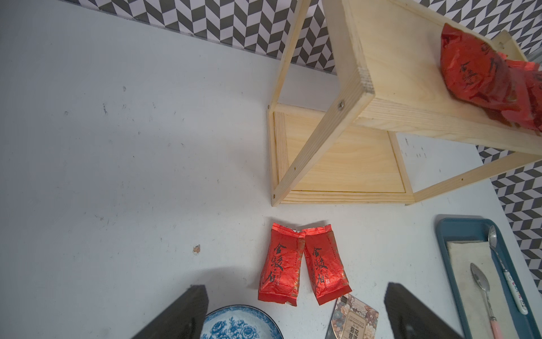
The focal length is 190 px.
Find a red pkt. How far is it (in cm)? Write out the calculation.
Position in the image: (324, 264)
Opposite edges: (307, 268), (339, 258)
Size in the image = √((339 - 307)² + (268 - 258)²) = 34 px
Physical size ≈ 5.1 cm
Depth = focal length · physical size / size in the image = 190 · 5.1 / 34 = 28.5 cm
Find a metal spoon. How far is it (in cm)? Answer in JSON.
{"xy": [492, 236], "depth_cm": 45.1}
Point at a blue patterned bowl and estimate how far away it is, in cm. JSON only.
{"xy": [236, 321], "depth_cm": 23.5}
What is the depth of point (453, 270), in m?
0.38
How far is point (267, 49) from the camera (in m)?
0.43
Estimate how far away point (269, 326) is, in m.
0.22
